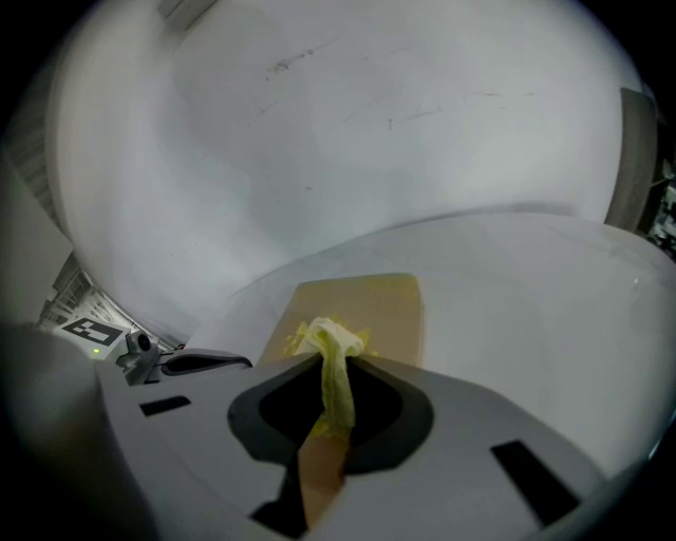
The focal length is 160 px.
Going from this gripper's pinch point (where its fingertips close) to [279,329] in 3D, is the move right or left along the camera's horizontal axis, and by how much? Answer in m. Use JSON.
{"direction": "left", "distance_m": 0.059}

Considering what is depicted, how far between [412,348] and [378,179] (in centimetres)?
24.1

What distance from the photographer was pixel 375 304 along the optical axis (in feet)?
0.435

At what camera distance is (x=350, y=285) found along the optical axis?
0.533 ft

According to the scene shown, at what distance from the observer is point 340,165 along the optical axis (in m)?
0.220

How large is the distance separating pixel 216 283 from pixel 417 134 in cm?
62.5

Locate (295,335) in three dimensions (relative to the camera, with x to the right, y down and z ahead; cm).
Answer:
(-4.2, 6.3, 15.2)

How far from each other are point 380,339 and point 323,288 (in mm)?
91

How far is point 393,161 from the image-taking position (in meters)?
0.207

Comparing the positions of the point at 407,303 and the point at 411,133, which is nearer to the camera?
the point at 407,303

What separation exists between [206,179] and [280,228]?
18.4 cm

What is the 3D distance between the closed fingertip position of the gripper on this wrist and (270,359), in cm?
7.9

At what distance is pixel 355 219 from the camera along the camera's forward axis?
28.0 cm

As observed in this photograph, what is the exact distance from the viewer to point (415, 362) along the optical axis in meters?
0.088

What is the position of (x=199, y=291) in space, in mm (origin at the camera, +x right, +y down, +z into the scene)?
(-521, 69, 490)

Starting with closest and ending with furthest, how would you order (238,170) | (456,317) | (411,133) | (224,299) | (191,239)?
1. (456,317)
2. (411,133)
3. (238,170)
4. (191,239)
5. (224,299)

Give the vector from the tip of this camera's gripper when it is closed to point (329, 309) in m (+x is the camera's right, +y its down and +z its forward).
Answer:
(-0.001, -0.017, 0.048)

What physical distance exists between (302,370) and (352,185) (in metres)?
0.258

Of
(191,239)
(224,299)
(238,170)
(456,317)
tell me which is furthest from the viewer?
(224,299)

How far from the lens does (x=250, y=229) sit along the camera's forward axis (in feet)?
1.017

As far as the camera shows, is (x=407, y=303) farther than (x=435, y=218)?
No

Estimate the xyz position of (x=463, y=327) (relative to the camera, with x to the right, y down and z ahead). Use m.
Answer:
(0.118, 0.051, 0.122)

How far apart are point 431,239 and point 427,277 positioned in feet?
0.245

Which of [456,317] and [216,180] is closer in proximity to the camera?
[456,317]

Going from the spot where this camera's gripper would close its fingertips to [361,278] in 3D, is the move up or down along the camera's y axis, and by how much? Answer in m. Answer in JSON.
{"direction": "up", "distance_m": 0.047}

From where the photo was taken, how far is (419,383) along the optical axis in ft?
0.204

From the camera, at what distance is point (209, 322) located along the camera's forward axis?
383 mm
